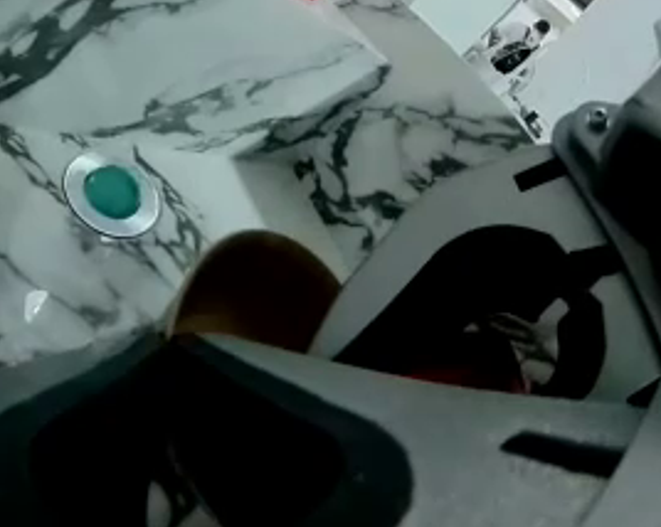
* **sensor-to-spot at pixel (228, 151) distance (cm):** 27.6
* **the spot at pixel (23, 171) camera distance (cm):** 13.7
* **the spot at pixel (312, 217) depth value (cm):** 33.7
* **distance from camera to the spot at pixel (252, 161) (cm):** 30.8
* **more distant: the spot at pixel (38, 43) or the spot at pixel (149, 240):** spot at pixel (149, 240)
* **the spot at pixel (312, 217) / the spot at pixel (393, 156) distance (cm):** 8.6
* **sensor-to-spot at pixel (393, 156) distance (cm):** 30.9
